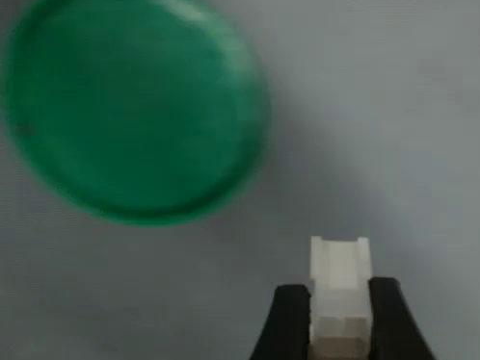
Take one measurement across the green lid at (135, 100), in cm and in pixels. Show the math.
Actual span ~ 9.0 cm
Edge pixels: (25, 13), (242, 184)
Span in pixels = sqrt((242 - 25)**2 + (184 - 13)**2) = 276 px
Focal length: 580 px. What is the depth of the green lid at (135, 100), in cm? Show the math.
Depth = focal length * actual span / span in pixels = 580 * 9.0 / 276 = 18.9 cm
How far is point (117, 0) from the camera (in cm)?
19.1
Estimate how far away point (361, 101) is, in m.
0.212
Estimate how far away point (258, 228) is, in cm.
22.5
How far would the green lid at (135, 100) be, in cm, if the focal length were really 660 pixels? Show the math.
Depth = focal length * actual span / span in pixels = 660 * 9.0 / 276 = 21.5 cm
